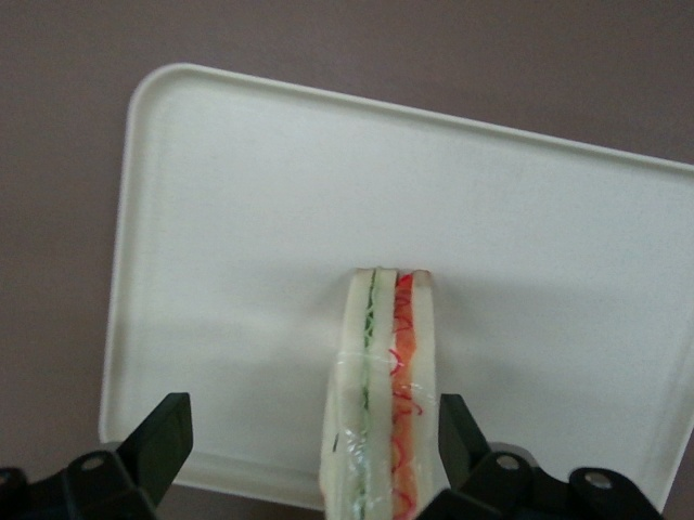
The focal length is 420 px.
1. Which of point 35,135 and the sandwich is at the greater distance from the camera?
point 35,135
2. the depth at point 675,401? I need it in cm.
27.4 cm
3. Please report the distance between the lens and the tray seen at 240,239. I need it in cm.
26.3 cm
